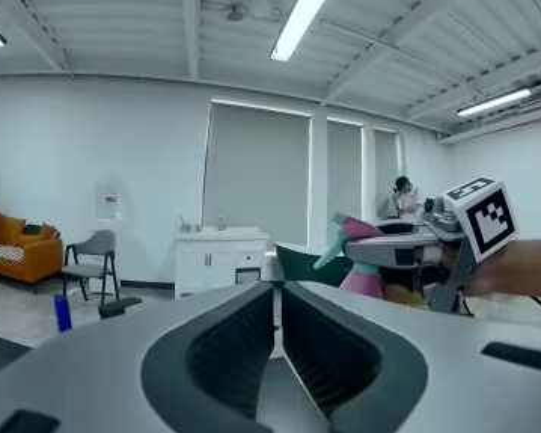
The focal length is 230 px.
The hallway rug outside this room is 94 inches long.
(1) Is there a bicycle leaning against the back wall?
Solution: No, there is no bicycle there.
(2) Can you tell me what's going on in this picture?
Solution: A gripper's dark jaws point into a bright white room with an orange sofa, a grey chair, a white cabinet and covered windows, while another device bearing a black-and-white marker is at the right.
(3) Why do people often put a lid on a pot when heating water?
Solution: A lid traps heat, so the water boils faster.
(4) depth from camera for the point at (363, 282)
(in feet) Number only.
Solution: 0.9
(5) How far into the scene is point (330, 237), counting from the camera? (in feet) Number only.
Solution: 11.9
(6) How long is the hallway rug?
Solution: 94 inches
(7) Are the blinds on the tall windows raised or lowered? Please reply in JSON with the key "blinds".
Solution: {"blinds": "lowered"}
